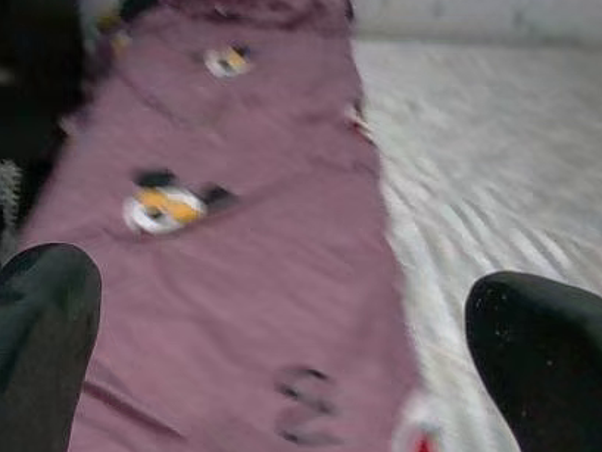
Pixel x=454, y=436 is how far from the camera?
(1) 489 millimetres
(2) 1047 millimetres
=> (1)
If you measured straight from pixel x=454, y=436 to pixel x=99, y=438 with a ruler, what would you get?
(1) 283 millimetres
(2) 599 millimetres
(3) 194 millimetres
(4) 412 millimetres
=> (1)
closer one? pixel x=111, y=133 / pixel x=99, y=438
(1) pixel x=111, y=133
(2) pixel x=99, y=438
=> (2)
